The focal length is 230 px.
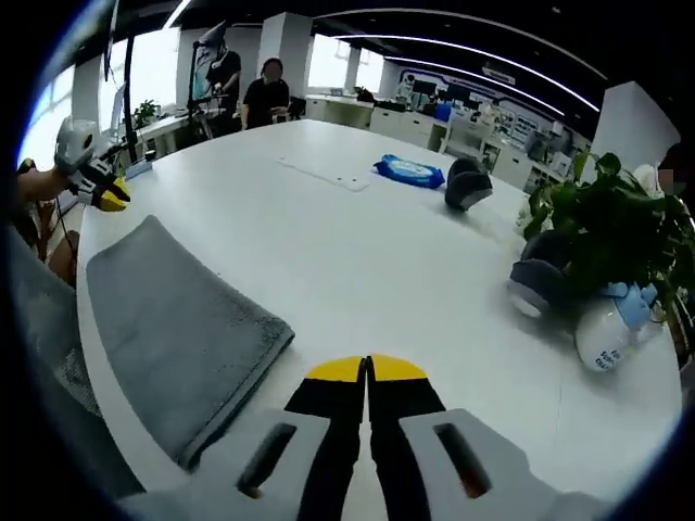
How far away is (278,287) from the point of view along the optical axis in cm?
24.9

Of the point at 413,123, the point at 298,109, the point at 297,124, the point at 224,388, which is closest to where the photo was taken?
the point at 224,388

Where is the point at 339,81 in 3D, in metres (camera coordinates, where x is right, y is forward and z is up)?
(-0.546, 4.676, 4.393)

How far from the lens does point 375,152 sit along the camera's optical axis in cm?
70.7

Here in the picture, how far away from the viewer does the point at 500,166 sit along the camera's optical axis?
2.066m

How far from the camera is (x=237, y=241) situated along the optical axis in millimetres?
294

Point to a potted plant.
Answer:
(608, 218)

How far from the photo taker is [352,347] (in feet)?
0.683

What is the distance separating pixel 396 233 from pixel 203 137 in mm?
2447

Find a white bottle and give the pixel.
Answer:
(605, 331)

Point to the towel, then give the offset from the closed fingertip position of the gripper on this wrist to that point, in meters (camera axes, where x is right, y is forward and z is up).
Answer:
(174, 326), offset (-0.212, 0.049, -0.024)

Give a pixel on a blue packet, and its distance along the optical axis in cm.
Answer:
(409, 170), 54.6 cm

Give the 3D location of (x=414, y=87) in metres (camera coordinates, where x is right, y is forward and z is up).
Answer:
(1.396, 4.719, 4.316)

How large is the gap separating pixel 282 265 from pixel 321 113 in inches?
131.97

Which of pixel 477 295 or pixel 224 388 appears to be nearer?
pixel 224 388

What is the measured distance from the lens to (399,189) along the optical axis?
500 millimetres

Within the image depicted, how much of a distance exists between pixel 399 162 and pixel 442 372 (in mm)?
525

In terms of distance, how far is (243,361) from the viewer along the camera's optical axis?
174mm

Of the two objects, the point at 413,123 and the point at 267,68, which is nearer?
the point at 267,68

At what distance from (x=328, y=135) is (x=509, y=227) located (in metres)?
0.741

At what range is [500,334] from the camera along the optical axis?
0.235 meters
